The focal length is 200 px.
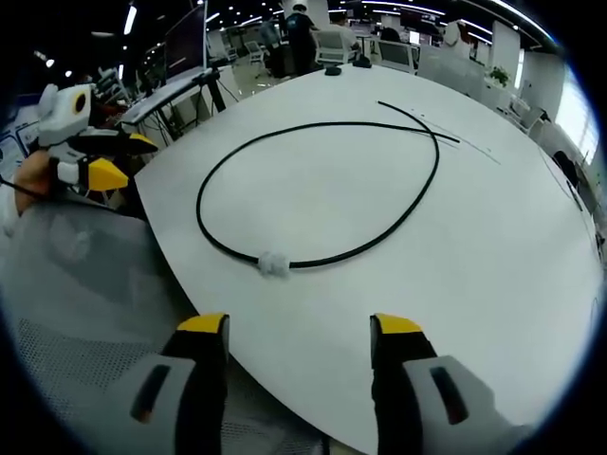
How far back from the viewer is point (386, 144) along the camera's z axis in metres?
0.318

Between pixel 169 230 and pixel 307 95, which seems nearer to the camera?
pixel 169 230

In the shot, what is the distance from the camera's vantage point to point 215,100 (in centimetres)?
58.2

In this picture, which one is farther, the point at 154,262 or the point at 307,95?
the point at 307,95

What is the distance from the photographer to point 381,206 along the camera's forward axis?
24.4 cm

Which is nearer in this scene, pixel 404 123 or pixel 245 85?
pixel 404 123

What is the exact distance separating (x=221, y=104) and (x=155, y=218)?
0.554m

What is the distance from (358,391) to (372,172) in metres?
0.284

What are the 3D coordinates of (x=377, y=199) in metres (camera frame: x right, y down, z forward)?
(0.098, -0.038, 0.251)

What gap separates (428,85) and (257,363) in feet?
3.399

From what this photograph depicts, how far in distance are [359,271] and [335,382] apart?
117mm

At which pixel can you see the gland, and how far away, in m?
[273,263], 0.213 m

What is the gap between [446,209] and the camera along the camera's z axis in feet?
0.753

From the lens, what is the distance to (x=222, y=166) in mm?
334

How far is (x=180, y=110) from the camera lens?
199.2 centimetres

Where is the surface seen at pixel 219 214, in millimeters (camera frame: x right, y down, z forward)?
(-120, -20, 268)

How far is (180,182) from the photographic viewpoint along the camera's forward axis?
329 millimetres

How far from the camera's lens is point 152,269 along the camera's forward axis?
0.223 metres
